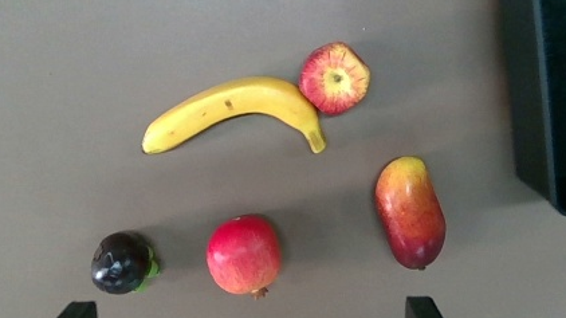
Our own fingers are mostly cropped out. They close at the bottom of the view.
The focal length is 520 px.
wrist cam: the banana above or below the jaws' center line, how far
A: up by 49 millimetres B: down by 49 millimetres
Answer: A
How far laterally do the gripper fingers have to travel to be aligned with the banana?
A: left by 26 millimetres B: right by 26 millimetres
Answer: A
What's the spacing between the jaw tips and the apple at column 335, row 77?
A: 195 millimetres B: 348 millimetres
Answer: B
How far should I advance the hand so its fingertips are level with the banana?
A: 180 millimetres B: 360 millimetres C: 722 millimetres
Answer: B
